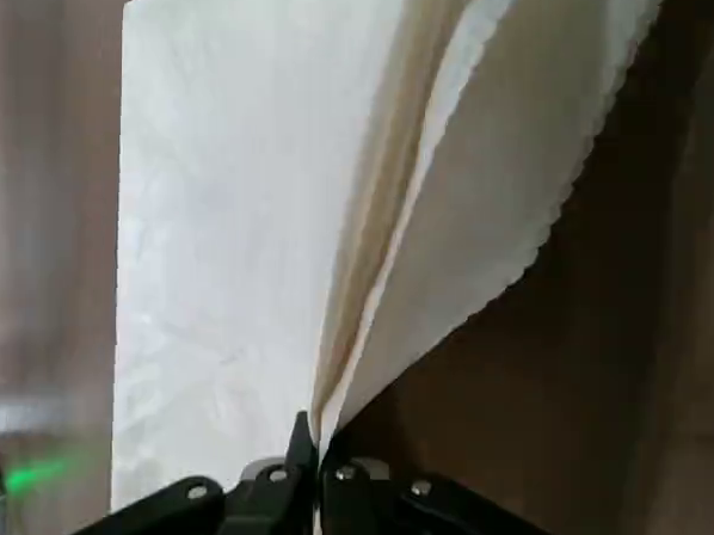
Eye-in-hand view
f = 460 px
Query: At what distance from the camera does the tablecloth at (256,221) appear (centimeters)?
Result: It's roughly 25.6 cm from the lens.
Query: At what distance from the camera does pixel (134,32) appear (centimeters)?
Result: It's roughly 32.8 cm from the lens.
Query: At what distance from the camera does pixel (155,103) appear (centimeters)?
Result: It's roughly 31.4 cm from the lens.
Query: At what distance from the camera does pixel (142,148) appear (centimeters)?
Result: It's roughly 32.8 cm from the lens.
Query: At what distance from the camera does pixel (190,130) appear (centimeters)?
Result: It's roughly 29.1 cm from the lens.
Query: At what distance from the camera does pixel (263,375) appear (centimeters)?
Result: It's roughly 26.0 cm from the lens.
